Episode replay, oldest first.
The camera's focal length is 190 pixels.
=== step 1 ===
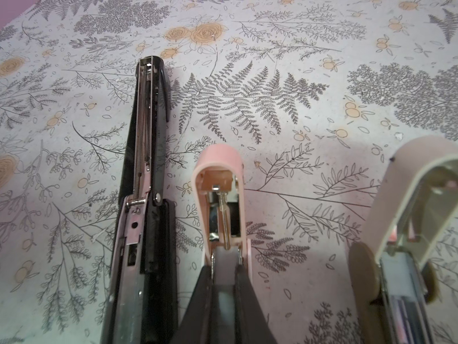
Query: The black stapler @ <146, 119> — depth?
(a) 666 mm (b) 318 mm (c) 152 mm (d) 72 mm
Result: c
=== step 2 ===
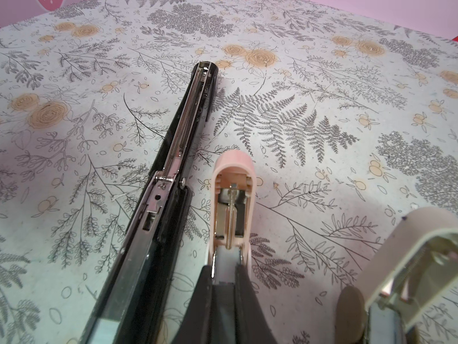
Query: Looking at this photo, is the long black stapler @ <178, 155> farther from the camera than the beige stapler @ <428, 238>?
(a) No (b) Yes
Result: b
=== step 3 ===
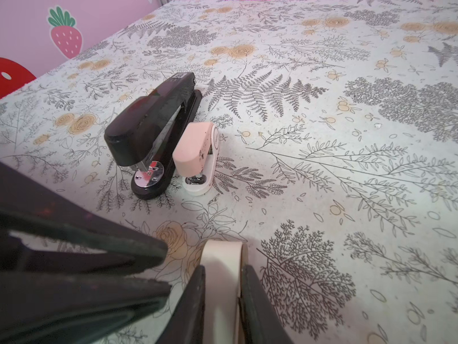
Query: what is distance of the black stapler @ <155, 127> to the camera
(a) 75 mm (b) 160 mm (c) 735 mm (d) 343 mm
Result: b
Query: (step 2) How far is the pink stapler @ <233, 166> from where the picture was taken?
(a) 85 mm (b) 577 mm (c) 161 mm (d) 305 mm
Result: a
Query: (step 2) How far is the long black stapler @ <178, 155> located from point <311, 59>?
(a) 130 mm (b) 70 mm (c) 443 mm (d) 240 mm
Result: d
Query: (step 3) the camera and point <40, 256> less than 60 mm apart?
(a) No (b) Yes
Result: a
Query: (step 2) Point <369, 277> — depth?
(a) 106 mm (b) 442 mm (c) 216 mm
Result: a
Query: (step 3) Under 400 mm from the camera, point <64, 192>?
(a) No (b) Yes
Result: b
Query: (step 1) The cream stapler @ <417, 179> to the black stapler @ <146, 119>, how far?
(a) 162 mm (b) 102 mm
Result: a
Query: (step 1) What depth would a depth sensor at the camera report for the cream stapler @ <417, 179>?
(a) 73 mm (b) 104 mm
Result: a
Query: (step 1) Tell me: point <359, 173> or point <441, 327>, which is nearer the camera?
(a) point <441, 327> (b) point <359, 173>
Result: a
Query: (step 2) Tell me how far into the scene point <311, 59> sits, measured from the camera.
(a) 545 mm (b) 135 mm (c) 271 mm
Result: c
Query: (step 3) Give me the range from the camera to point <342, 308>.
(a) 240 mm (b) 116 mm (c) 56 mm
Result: b
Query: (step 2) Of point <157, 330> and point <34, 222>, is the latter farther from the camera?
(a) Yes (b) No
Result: a
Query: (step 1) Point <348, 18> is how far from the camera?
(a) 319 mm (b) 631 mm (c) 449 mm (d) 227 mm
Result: d
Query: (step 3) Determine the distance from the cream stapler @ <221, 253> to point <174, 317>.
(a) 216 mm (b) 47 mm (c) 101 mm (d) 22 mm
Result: b
